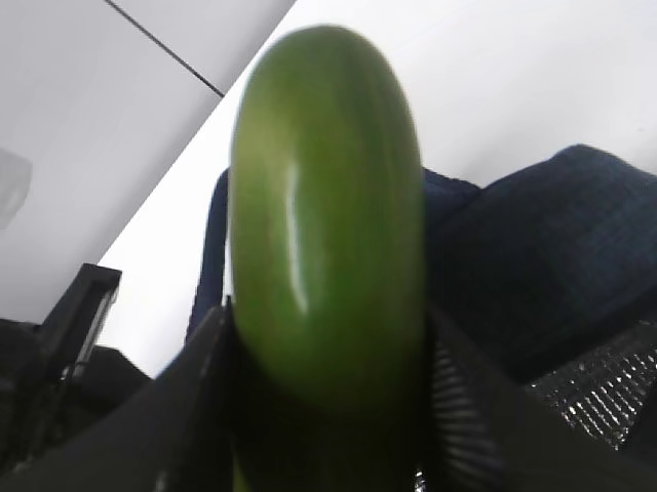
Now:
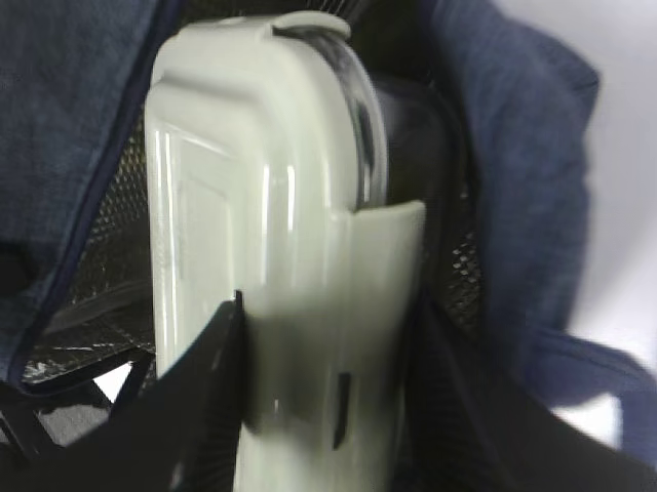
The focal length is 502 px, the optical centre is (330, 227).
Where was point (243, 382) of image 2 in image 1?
on the gripper
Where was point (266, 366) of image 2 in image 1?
moved
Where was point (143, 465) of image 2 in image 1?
on the gripper
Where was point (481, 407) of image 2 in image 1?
on the gripper
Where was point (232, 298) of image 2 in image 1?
moved
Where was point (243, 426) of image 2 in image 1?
on the gripper
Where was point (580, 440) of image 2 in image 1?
on the gripper
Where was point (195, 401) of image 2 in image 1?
on the gripper
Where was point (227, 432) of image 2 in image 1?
on the gripper
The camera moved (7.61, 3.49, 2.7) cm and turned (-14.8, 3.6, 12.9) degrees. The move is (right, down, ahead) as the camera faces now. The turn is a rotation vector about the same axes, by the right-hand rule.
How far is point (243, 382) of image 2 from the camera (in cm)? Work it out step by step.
Match in image 1: it moves with the camera, so can't triangulate
Estimated depth: about 10.5 cm
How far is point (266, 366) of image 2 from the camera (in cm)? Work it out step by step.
Match in image 1: it moved, so can't triangulate
Estimated depth: about 10.6 cm
